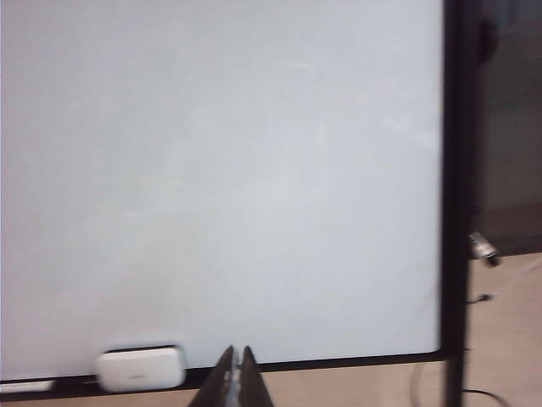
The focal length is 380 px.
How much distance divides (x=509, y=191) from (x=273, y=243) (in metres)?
1.946

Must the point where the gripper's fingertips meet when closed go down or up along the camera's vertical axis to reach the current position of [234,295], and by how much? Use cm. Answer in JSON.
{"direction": "down", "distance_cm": 10.1}

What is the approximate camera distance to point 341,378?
1277mm

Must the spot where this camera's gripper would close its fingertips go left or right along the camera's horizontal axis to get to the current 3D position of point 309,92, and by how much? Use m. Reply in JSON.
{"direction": "right", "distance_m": 0.051}

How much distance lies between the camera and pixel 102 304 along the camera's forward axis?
592 mm

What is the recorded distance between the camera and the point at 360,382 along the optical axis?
1275 mm

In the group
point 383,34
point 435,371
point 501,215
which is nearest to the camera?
point 383,34

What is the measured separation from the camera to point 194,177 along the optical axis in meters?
0.519

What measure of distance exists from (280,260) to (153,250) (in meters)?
0.184

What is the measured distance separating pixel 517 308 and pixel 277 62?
70.07 inches

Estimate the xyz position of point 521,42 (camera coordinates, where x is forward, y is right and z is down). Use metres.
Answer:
(1.791, 1.141, -0.741)

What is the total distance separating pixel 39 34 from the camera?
1.557 feet

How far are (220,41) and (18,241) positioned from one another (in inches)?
16.27

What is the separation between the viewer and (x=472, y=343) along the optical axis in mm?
1565

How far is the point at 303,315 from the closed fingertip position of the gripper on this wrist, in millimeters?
502

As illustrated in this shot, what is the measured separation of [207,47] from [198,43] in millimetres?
11

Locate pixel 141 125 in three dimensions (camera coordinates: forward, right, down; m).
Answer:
(0.502, -0.175, -0.100)

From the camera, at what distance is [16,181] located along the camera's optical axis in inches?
21.19

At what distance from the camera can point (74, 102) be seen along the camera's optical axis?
19.61 inches

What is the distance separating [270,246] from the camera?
54.4 centimetres

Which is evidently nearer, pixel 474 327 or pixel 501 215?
pixel 474 327

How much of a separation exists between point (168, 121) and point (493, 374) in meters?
1.487

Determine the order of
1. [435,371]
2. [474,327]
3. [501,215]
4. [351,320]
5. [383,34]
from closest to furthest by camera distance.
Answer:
1. [383,34]
2. [351,320]
3. [435,371]
4. [474,327]
5. [501,215]

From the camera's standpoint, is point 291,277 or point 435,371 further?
point 435,371

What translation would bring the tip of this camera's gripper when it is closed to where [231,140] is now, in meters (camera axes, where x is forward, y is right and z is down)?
(0.404, -0.048, -0.118)

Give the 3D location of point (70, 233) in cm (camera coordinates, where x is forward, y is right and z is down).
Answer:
(55.8, -29.5, 4.5)

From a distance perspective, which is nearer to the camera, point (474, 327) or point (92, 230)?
point (92, 230)
